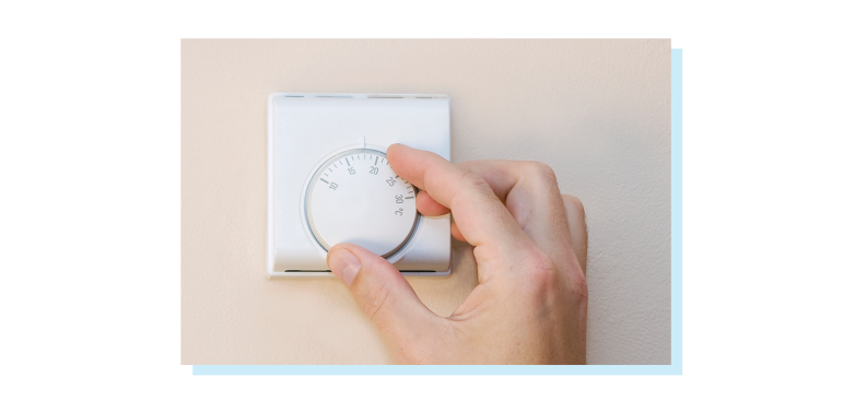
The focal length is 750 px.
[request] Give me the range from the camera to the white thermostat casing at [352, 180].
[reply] 34.2 centimetres
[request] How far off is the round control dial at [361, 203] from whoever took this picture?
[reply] 34.1 centimetres
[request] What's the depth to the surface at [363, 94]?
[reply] 35.2 centimetres
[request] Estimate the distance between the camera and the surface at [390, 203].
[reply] 34.3 centimetres
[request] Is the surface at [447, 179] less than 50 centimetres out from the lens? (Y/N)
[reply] Y
